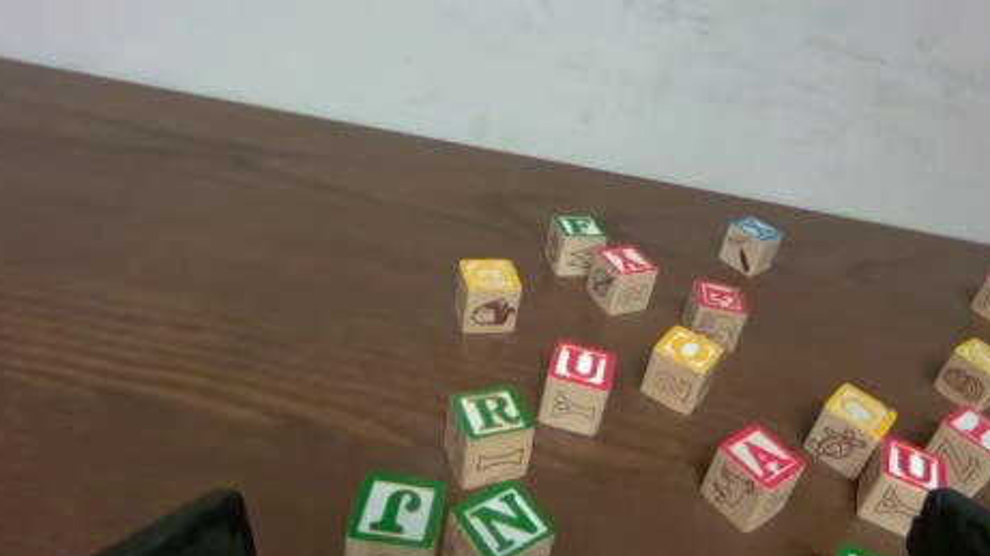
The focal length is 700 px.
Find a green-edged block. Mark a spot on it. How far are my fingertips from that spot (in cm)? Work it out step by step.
Where the fingertips would meet: at (569, 530), depth ≈ 9.5 cm
Green-edged block: at (396, 516), depth ≈ 24.7 cm
Forward = object depth − fingertip depth = 24.7 − 9.5 = 15.2 cm
Right of the fingertips ≈ -6.3 cm
Down from the fingertips ≈ 4.9 cm
Straight-line distance = √(forward² + right² + down²) = √(15.2² + (-6.3)² + 4.9²) = 17.2 cm
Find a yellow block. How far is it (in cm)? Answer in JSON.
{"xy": [851, 402], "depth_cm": 35.3}
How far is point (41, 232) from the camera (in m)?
0.391
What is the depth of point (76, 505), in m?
0.259
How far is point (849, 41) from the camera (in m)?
0.560
